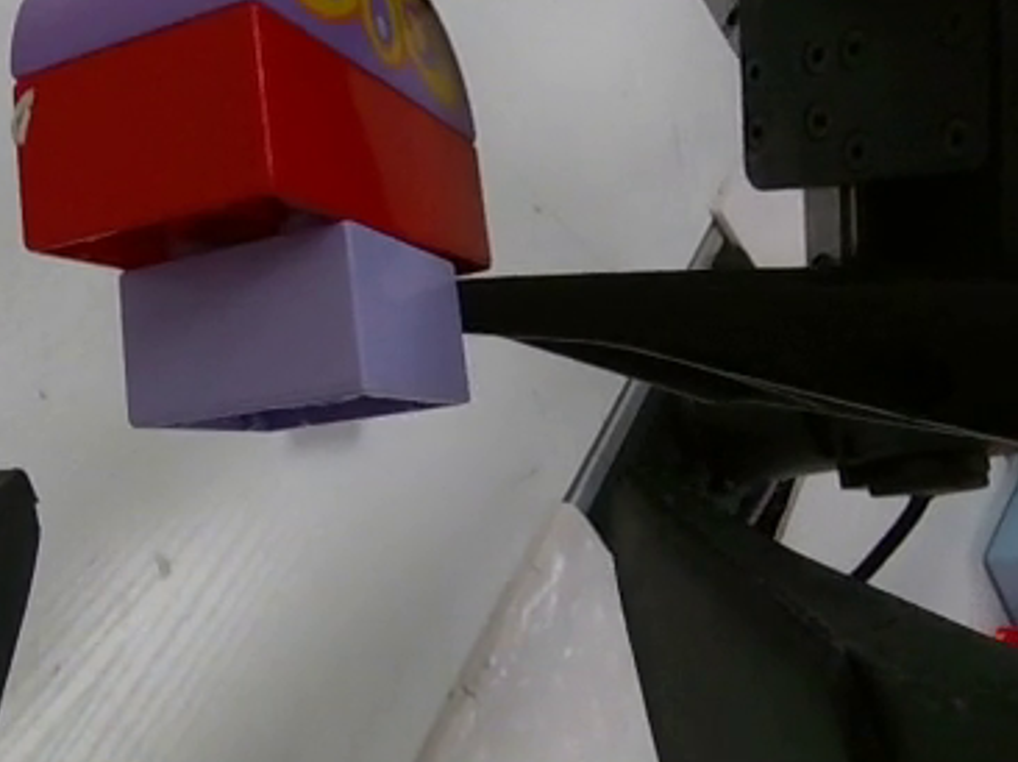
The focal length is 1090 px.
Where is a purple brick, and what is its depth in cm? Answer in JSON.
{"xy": [324, 323], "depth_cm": 11.9}
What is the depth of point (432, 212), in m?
0.139
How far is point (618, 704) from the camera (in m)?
0.427
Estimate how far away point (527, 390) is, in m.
0.435
